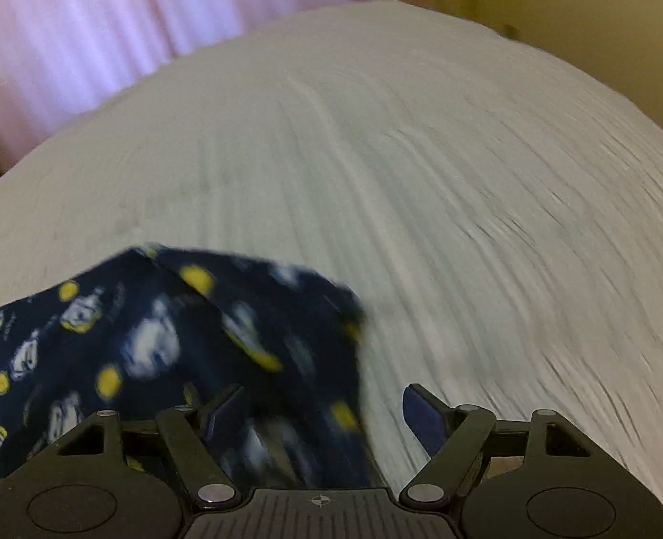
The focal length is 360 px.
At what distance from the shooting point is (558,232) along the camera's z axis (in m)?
0.21

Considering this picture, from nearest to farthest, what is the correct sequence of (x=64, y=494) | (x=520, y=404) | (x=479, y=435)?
(x=64, y=494)
(x=479, y=435)
(x=520, y=404)

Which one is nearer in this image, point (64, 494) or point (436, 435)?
point (64, 494)

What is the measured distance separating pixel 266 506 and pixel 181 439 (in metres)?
0.03

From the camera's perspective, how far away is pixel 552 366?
0.529 feet

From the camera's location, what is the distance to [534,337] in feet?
0.57

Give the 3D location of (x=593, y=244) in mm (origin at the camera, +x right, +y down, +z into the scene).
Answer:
(180, -22, 201)

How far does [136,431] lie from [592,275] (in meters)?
0.25

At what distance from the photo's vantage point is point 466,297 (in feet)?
0.64

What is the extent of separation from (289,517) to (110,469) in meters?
0.04

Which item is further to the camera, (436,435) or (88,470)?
(436,435)

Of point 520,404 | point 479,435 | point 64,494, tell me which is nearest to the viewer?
point 64,494

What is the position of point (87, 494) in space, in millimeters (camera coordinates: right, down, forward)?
(-45, 40, 45)

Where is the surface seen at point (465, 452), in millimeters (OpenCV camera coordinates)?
(30, 40, 68)

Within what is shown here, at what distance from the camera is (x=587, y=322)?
0.17m

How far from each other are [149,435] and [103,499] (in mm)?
32

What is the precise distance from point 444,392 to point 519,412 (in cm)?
4.1

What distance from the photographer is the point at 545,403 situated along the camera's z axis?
150mm

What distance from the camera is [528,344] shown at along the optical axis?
0.564 ft

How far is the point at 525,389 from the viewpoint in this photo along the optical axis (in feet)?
0.52

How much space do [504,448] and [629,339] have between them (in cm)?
15.4

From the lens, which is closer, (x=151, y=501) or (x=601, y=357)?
(x=151, y=501)

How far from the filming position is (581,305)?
0.18 m
